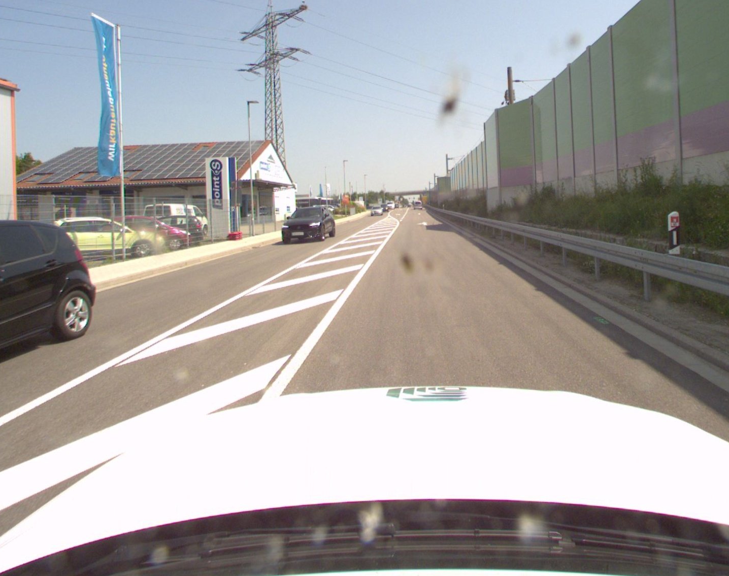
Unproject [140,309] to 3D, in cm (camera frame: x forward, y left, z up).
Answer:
(892, 369, -29)

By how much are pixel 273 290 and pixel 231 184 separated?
67.1ft

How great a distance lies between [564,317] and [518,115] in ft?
71.9

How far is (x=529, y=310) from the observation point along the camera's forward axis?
22.4 feet

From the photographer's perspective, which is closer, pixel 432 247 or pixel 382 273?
pixel 382 273

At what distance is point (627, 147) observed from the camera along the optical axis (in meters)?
13.6

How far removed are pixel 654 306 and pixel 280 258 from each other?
11622 millimetres

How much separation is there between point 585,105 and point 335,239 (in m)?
12.3

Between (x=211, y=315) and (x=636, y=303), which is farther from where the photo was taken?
(x=211, y=315)

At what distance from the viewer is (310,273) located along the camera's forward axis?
1162 cm

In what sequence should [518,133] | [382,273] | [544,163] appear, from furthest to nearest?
[518,133] → [544,163] → [382,273]

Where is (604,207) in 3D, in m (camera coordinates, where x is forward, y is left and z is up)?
(13.13, -6.84, 2.19)

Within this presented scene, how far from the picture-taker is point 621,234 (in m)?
11.4

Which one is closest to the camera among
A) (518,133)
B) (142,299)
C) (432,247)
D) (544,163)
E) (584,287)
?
(584,287)

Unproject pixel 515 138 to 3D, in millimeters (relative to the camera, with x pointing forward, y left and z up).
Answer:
(25707, -8381, 8085)

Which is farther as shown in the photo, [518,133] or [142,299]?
[518,133]

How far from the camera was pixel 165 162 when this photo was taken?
4831 cm

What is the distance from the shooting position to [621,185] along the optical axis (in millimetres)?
12196

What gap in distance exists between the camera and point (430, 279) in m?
9.93

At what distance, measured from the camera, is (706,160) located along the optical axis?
9.77 metres

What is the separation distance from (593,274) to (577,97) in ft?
36.7

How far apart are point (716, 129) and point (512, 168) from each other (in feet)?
56.9

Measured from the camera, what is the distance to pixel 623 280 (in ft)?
28.2
